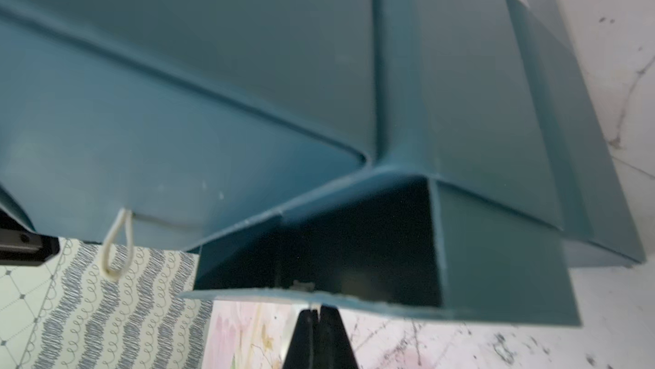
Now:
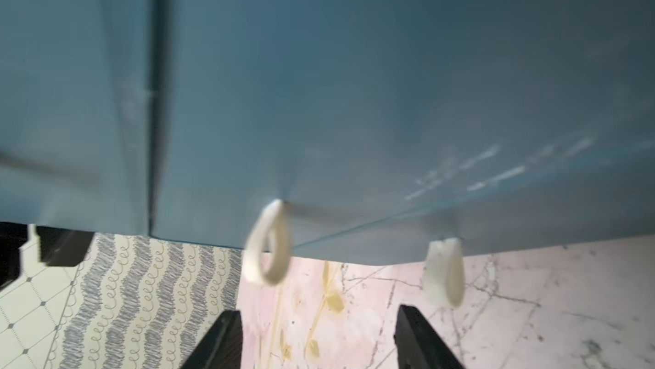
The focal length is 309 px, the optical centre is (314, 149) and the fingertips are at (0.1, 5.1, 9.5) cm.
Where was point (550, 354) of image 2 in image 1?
[474, 344]
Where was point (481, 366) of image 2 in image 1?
[430, 352]
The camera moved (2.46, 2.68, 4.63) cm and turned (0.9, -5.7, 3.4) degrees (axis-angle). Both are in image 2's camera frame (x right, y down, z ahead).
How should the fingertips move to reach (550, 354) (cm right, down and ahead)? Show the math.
Match in image 1: (474, 344)
Lens distortion: small
Without the rotation = (474, 344) rotated by (-0.9, 5.7, -3.4) degrees = (530, 352)
Disparity in x = 530 - 550 = -20 px
Pixels from centre = 530 - 314 = 216 px
Depth = (focal length × move right - pixels from centre × move ahead) / disparity = (309 × 2.46 - 216 × 4.63) / (-20) = (760.14 - 1000.08) / (-20) = -239.94 / (-20) = 12.0 cm
Right of the camera ≈ 9.2 cm
Down from the camera ≈ 7.5 cm
Offset = (right, down, depth) - fingertips = (9.2, 7.5, 12.0) - (0.1, 5.1, 9.5) = (9.1, 2.4, 2.5) cm
Would the fingertips close on that exact spot? no
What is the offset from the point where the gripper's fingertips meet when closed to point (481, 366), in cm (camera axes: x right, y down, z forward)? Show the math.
Match in image 1: (430, 352)
Lens distortion: small
Without the rotation = (430, 352) rotated by (-0.9, 5.7, -3.4) degrees = (481, 360)
Disparity in y = 360 - 366 = -6 px, too small to triangulate
Estimated depth ≈ 14.1 cm
Right of the camera ≈ 7.6 cm
Down from the camera ≈ 9.2 cm
Offset = (right, down, depth) - fingertips = (7.6, 9.2, 14.1) - (0.1, 5.1, 9.5) = (7.5, 4.1, 4.6) cm
Would the fingertips close on that exact spot? no
